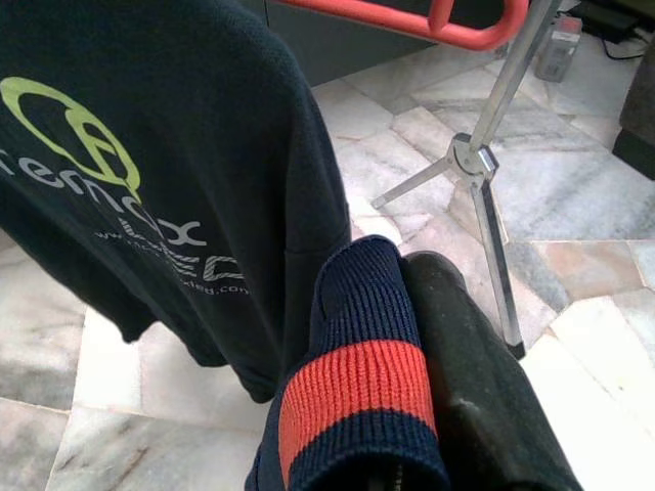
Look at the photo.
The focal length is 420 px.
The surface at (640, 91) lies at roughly 92.8 cm from the camera.
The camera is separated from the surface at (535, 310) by 82.1 cm.
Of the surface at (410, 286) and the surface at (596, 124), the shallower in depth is the surface at (410, 286).
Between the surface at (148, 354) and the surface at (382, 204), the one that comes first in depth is the surface at (148, 354).
